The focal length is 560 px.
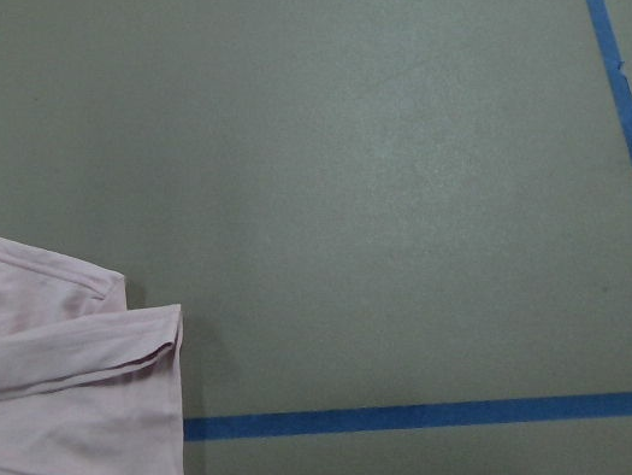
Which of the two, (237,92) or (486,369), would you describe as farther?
(237,92)

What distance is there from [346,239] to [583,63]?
16.7 cm

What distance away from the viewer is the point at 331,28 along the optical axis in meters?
0.327

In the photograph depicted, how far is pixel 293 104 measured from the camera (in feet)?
1.013

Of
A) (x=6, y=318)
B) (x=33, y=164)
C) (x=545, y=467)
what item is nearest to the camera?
(x=545, y=467)

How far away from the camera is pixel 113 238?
28.2cm

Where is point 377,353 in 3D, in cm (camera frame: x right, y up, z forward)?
(2.8, -5.4, 25.7)

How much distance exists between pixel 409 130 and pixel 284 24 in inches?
3.95

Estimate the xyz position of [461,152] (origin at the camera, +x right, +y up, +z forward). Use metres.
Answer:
(0.076, 0.044, 0.295)

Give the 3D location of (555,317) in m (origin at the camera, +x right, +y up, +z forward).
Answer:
(0.111, -0.037, 0.261)

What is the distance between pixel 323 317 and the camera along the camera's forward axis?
26.4cm

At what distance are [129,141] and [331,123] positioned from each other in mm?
111

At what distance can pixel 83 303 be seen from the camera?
0.267 meters

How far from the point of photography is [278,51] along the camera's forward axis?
0.322m

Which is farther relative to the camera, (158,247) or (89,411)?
(158,247)

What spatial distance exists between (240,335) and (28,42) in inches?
8.74

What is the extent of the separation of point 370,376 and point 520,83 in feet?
0.589

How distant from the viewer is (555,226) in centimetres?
27.8

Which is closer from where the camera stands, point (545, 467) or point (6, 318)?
point (545, 467)

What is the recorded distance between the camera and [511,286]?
267mm

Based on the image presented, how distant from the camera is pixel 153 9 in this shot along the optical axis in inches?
13.21

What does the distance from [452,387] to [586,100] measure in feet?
0.564

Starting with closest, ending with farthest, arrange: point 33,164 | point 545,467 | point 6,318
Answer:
point 545,467 → point 6,318 → point 33,164
